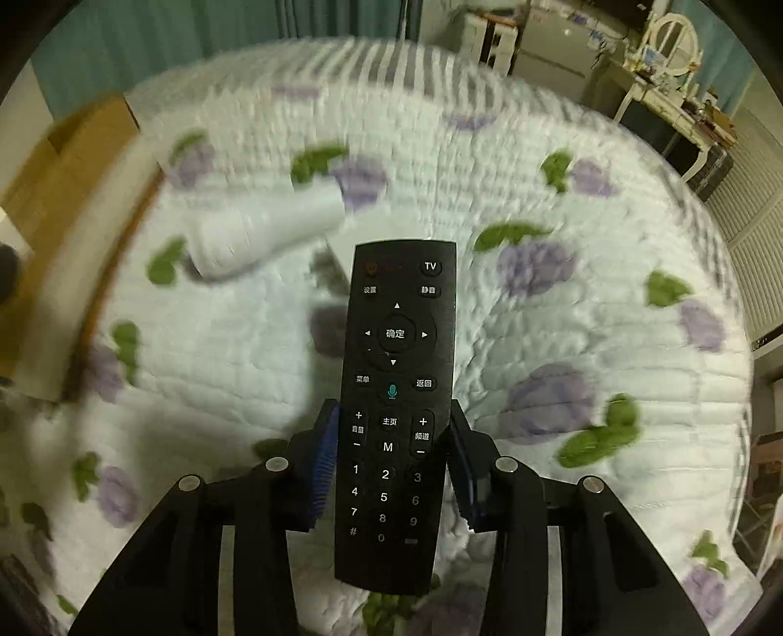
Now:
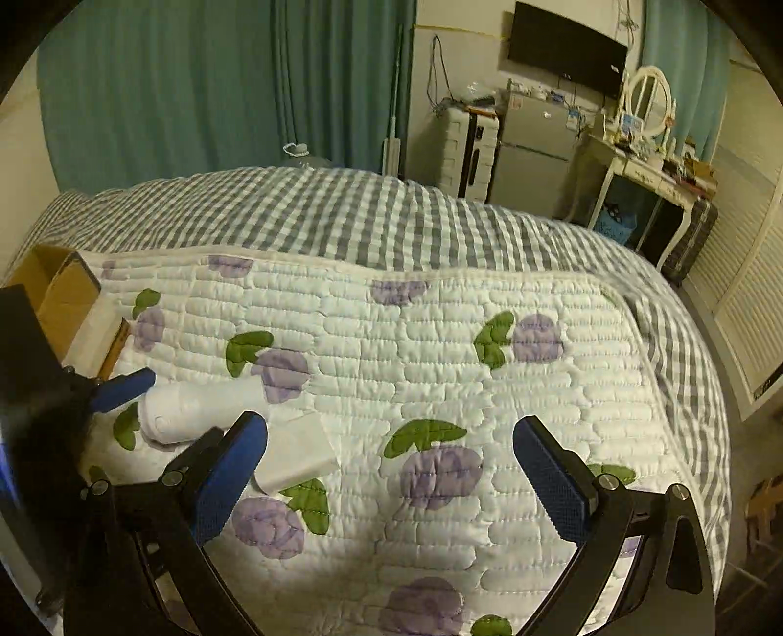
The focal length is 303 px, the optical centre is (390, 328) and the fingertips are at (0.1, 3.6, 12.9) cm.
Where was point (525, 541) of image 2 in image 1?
[629, 324]
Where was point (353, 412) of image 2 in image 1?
[433, 219]
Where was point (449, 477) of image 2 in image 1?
[547, 265]
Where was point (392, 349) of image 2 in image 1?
[468, 164]
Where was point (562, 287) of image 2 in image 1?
[610, 144]
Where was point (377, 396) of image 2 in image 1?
[455, 205]
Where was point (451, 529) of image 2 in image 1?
[559, 312]
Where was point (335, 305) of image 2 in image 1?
[411, 122]
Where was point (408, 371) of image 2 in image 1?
[484, 186]
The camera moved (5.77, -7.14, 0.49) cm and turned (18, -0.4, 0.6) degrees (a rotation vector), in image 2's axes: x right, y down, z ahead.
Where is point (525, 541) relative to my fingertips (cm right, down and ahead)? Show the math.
In image 1: (629, 324)
Lens distortion: too large to triangulate
Depth ≈ 11.0 cm
Right of the camera ≈ 6.7 cm
Down from the camera ≈ 10.5 cm
From the fingertips = (right, down, depth) − fingertips = (6.7, 10.5, 11.0) − (0.1, 3.6, 12.9) = (6.6, 6.9, -1.9) cm
Between the fingers? no
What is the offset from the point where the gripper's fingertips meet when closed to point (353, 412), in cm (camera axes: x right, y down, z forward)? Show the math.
In image 1: (433, 219)
Lens distortion: too large to triangulate
Depth ≈ 20.6 cm
Right of the camera ≈ -2.6 cm
Down from the camera ≈ 5.9 cm
From the fingertips = (right, down, depth) − fingertips = (-2.6, 5.9, 20.6) − (0.1, 3.6, 12.9) = (-2.7, 2.3, 7.7) cm
Between the fingers? no
